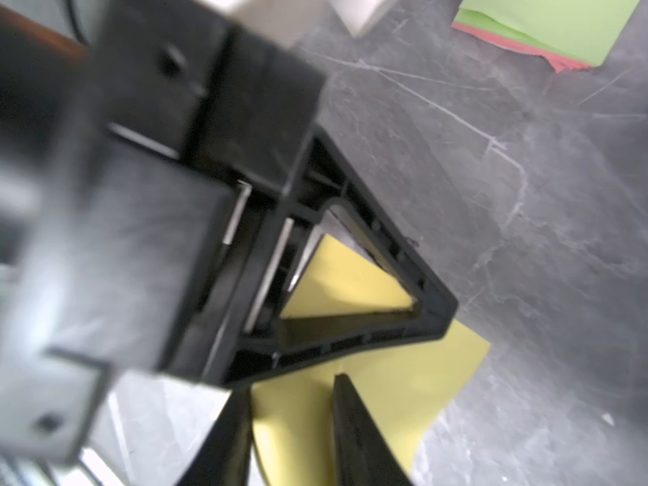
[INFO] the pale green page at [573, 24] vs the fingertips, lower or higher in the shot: higher
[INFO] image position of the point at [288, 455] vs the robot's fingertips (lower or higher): lower
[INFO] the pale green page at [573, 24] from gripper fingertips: 22 centimetres
